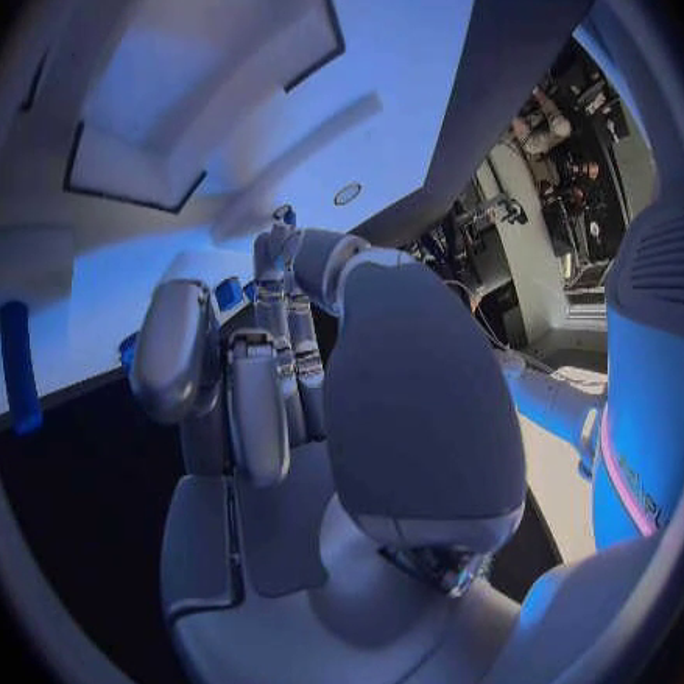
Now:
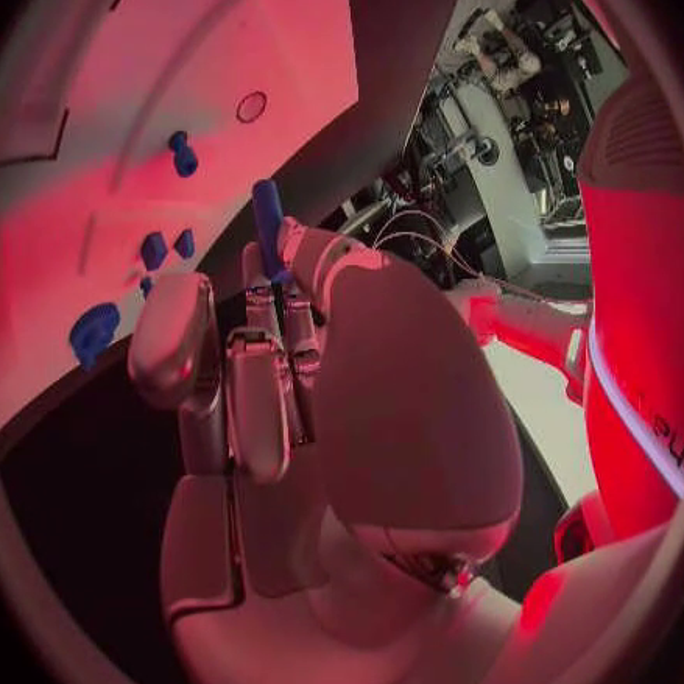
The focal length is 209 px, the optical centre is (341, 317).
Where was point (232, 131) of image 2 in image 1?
[324, 207]
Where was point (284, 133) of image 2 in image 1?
[360, 208]
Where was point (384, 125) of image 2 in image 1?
[434, 200]
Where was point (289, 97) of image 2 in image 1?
[374, 183]
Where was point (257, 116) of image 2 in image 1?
[349, 200]
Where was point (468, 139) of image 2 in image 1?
[499, 202]
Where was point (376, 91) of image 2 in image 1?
[437, 177]
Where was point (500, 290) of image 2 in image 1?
[525, 364]
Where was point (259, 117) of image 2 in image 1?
[350, 201]
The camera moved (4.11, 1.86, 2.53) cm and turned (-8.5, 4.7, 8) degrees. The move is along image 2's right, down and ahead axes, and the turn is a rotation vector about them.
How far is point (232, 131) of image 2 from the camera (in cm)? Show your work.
Same point in image 1: (324, 207)
Lens distortion: too large to triangulate
Depth ≈ 11.4 cm
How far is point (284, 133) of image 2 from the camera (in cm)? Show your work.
Same point in image 1: (360, 208)
Lens distortion: too large to triangulate
Depth ≈ 16.1 cm
